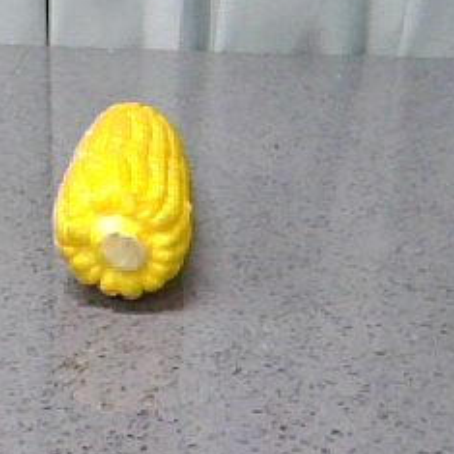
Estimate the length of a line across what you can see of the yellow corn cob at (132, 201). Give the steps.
Real size ≈ 4.9 cm
Opposite edges: (65, 179), (189, 220)
Size in the image = √((189 - 65)² + (220 - 179)²) = 131 px
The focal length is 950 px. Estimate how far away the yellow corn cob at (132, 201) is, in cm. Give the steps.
Depth = focal length × real size / size in the image = 950 × 4.9 / 131 = 35.5 cm
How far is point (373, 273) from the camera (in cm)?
38.1
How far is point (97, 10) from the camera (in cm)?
72.9
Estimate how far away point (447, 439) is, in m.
0.278
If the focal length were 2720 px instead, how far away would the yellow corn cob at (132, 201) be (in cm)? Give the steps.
Depth = focal length × real size / size in the image = 2720 × 4.9 / 131 = 101.7 cm
